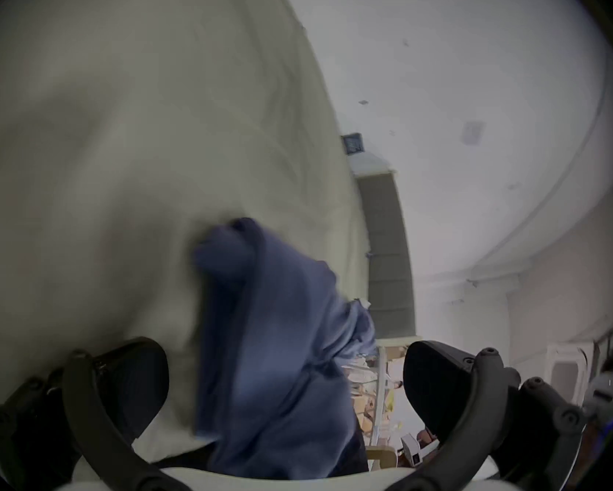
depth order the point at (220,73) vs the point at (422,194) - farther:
the point at (422,194)
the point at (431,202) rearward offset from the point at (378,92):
0.84 m
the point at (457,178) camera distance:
1.54 m
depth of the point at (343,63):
0.79 m
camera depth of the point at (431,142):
1.27 m
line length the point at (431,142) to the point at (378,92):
0.62 m
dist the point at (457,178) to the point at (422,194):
0.39 m
